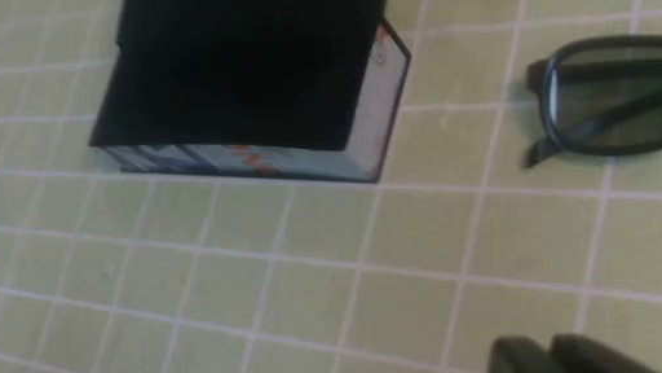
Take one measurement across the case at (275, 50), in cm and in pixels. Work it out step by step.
True size ≈ 16.4 cm
Edge pixels: (117, 43), (409, 56)
Size in pixels = √((409 - 117)² + (56 - 43)²) = 292 px
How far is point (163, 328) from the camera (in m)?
0.423
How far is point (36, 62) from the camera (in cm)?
56.6
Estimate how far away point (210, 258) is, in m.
0.421
